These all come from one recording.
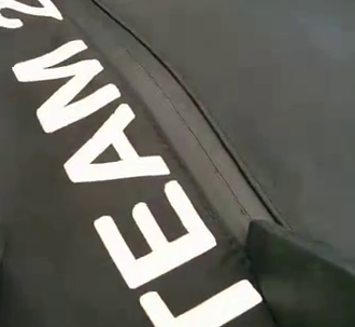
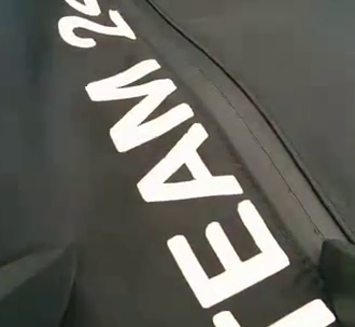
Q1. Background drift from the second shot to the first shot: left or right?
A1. Left

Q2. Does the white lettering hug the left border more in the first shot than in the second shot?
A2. Yes

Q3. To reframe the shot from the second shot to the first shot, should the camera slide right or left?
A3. Right

